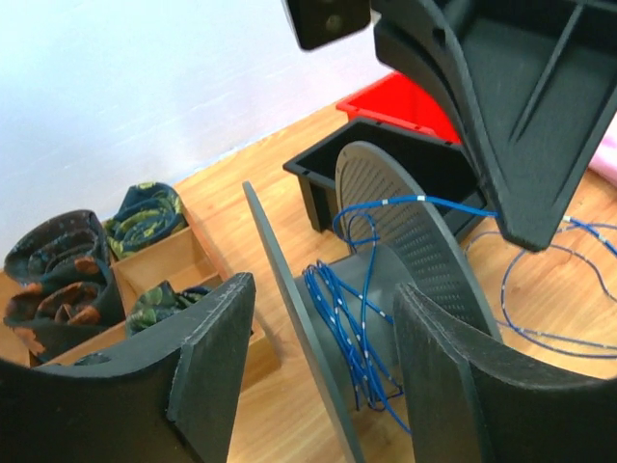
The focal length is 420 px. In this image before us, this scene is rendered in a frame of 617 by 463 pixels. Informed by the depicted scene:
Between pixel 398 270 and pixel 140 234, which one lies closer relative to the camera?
pixel 398 270

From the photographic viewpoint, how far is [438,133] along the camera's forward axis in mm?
557

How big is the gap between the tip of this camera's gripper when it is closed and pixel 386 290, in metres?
0.061

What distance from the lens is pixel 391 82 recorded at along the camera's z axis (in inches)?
21.68

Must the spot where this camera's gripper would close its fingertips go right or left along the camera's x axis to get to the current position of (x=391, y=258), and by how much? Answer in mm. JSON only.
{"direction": "right", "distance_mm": 36}

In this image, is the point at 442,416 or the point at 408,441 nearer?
the point at 442,416

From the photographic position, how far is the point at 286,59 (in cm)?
62.8

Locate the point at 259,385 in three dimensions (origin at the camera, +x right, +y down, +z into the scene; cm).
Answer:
(-3.9, 12.5, 33.8)

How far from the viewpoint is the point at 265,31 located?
589mm

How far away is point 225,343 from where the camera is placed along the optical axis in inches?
4.24

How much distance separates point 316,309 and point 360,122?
32.7 centimetres

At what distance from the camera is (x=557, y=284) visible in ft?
1.145

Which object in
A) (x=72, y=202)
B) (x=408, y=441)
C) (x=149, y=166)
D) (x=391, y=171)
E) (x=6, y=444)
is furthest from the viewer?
(x=149, y=166)

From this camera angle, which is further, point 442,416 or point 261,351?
point 261,351

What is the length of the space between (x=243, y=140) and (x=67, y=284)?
341 mm

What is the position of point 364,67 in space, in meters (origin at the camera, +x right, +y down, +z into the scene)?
(0.098, -0.285, 0.720)

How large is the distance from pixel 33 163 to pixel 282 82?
1.151 feet

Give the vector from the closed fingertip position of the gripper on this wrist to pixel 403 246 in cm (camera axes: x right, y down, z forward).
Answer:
(4.0, -1.3, 4.7)

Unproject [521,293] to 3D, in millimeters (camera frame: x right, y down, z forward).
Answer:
(184, 54, 350)

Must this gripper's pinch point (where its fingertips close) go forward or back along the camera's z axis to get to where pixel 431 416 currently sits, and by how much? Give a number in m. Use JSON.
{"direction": "back", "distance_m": 0.057}

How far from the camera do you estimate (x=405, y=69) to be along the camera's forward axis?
0.613 ft

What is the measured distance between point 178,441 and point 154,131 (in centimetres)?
54.7

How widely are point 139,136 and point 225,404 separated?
20.34 inches

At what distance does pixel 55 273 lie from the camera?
0.388 meters

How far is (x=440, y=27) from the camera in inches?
5.74

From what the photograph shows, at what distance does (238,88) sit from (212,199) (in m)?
0.171

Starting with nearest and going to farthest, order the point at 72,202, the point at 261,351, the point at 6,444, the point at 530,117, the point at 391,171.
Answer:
the point at 6,444 → the point at 530,117 → the point at 391,171 → the point at 261,351 → the point at 72,202
